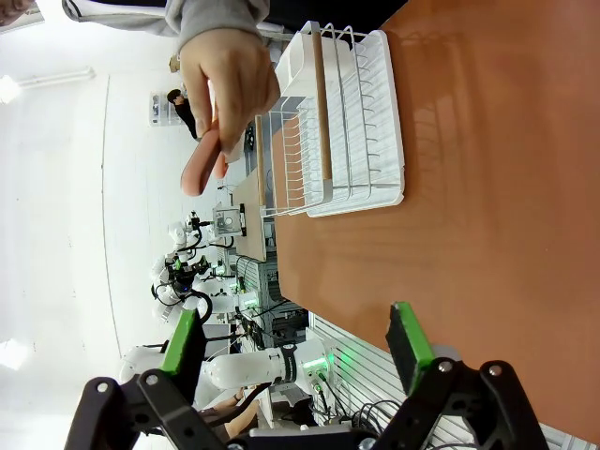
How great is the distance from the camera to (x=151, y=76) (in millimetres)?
5289

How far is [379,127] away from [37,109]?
645.6 centimetres

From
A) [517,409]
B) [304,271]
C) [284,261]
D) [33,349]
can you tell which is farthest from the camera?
[33,349]

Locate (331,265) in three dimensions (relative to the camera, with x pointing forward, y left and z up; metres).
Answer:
(0.843, -0.076, -0.086)

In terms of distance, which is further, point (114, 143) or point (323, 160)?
point (114, 143)

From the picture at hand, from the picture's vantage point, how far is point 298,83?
22.54 inches

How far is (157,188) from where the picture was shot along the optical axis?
5245 millimetres

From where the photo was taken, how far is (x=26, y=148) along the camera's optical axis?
4.367 meters

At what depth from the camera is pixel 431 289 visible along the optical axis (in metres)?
0.495

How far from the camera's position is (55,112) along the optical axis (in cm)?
457.9

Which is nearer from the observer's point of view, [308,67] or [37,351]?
[308,67]

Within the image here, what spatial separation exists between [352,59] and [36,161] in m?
6.066

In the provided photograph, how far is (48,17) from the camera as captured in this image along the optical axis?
2990mm

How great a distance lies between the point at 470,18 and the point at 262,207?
1831 mm

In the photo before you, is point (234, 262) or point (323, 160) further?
point (234, 262)

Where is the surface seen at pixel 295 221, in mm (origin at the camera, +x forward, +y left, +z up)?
(1102, 16, 31)

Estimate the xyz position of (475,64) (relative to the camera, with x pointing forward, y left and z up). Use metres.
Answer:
(0.366, -0.228, 0.218)

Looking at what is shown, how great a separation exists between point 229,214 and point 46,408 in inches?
205.27

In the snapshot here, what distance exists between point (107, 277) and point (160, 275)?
14.949 ft

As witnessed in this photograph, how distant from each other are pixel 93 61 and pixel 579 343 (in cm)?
633.4

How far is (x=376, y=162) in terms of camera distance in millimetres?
598

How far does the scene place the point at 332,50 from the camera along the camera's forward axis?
52.9cm

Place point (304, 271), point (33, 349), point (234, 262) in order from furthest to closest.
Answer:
point (33, 349), point (234, 262), point (304, 271)
